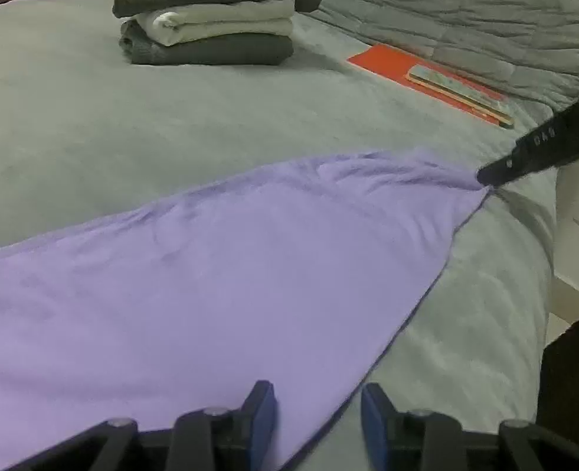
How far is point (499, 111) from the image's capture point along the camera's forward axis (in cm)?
57.2

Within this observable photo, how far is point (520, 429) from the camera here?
82 mm

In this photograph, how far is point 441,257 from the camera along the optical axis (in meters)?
0.253

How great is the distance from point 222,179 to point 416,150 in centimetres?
19.6

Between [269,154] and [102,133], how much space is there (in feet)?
0.400

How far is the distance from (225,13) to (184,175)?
0.279 m

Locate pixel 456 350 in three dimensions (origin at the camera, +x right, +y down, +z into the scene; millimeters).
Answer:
(81, 54, 198)

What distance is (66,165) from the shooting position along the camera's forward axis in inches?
9.84

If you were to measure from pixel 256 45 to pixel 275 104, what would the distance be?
0.464 ft

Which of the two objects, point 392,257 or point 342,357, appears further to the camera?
point 392,257

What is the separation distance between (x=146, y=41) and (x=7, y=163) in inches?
10.14

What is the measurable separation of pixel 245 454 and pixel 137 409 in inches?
2.57

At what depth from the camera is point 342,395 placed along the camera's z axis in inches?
6.35

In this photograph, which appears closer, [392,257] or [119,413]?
[119,413]

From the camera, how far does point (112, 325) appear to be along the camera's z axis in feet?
0.538

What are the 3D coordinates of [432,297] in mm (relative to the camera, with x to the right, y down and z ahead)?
(76, 32, 225)

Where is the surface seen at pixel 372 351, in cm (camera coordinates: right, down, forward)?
(3.6, 5.0, 18.3)

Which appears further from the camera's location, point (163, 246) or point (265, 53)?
point (265, 53)

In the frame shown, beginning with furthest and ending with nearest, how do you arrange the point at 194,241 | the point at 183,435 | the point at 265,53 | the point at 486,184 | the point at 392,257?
the point at 265,53 > the point at 486,184 > the point at 392,257 > the point at 194,241 > the point at 183,435

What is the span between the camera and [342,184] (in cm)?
29.2

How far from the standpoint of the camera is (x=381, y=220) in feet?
0.887

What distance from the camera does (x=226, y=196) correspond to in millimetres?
252

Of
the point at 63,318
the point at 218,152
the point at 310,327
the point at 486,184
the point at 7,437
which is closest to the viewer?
the point at 7,437
